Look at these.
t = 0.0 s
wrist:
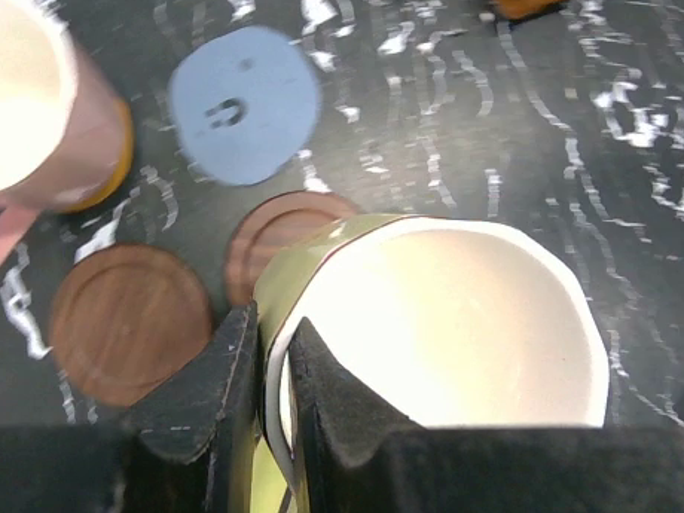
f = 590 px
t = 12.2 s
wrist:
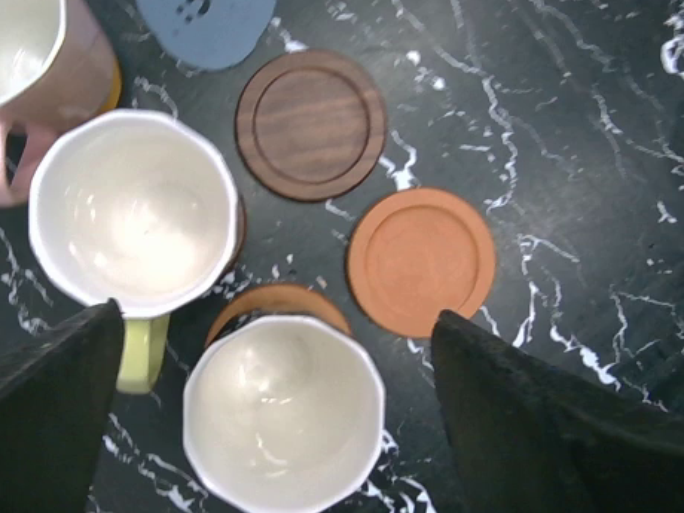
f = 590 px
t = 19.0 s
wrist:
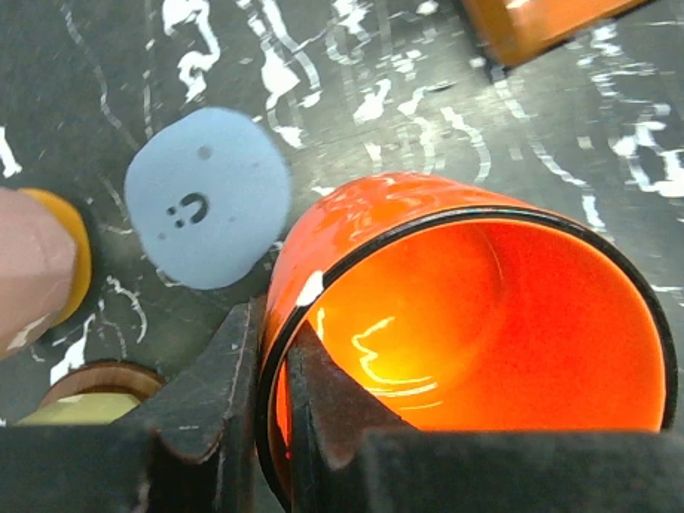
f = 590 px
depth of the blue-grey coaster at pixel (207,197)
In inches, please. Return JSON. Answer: {"answer_in": 11.5}
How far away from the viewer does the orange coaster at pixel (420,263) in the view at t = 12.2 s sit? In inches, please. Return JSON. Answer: {"answer_in": 13.7}
